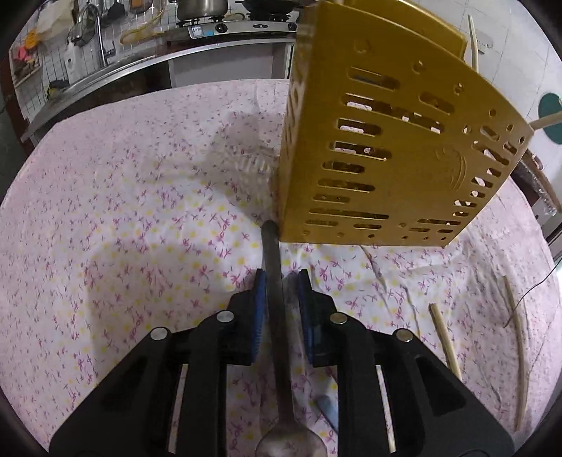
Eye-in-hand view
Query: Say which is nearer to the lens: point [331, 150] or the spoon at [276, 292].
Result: Point [331, 150].
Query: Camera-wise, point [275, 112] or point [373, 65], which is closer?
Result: Point [373, 65].
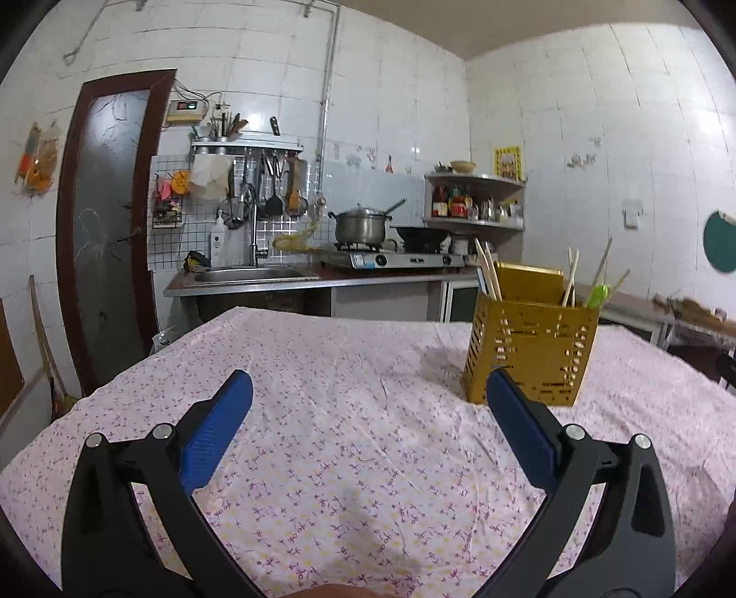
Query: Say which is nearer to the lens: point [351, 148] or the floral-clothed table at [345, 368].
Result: The floral-clothed table at [345, 368].
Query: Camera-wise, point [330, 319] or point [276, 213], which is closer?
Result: Point [330, 319].
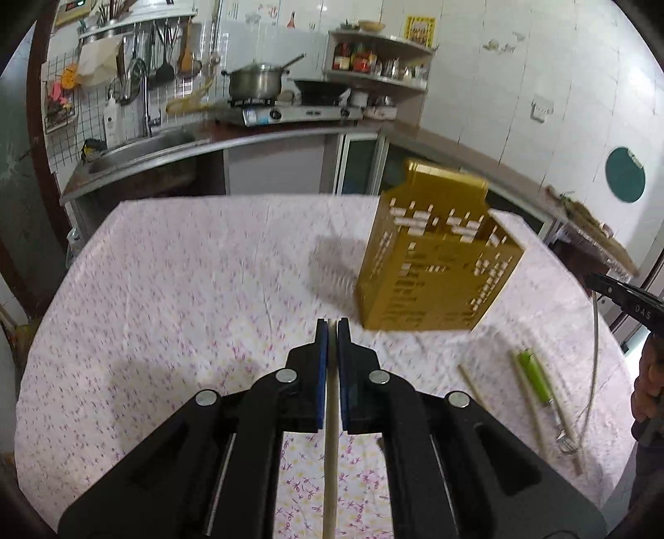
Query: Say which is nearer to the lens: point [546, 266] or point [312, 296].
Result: Point [312, 296].
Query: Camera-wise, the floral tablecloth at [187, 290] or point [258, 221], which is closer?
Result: The floral tablecloth at [187, 290].
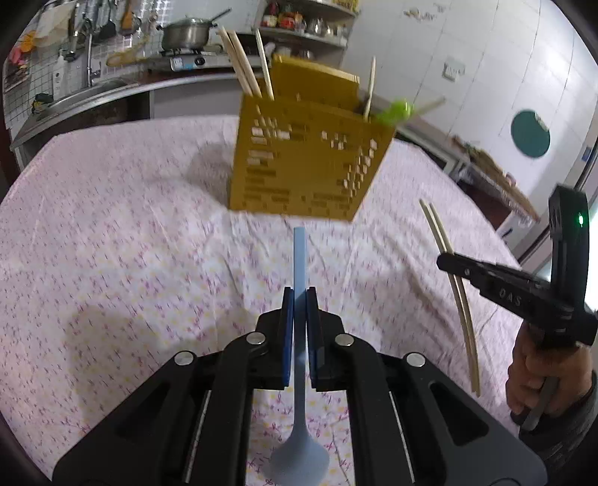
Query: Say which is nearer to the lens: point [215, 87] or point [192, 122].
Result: Point [192, 122].
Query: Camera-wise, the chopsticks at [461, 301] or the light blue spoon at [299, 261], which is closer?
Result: The light blue spoon.
